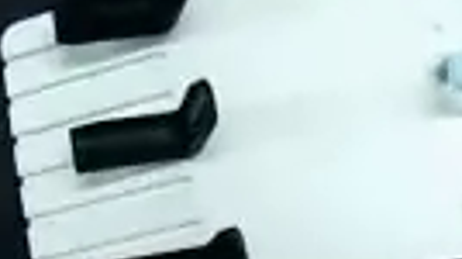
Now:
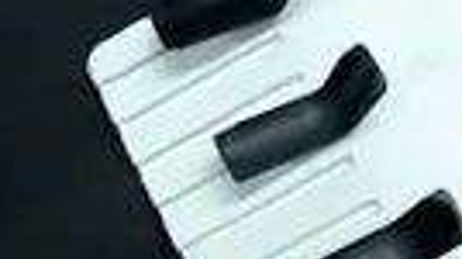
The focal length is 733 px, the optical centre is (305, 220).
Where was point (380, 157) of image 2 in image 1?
[211, 185]
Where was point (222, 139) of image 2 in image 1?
[77, 132]
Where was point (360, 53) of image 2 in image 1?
[203, 87]
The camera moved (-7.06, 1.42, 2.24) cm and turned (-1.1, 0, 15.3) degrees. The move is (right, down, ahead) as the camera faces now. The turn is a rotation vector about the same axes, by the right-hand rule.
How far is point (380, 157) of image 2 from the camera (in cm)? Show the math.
Same point in image 1: (211, 185)
Lens distortion: small
With the camera's turn undone = (211, 185) rotated by (1.1, 0, -15.3) degrees = (203, 197)
Parallax in x = 203 − 380 = -177 px
Pixels from centre = 203 − 305 = -102 px
Depth = (focal length × move right − pixels from centre × move ahead) / parallax = (733 × (-7.06) − (-102) × 2.24) / (-177) = (-5174.98 − (-228.48)) / (-177) = -4946.5 / (-177) = 27.9 cm
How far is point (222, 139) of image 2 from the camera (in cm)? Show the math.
Same point in image 1: (77, 132)
Lens distortion: too large to triangulate
Depth ≈ 26.8 cm
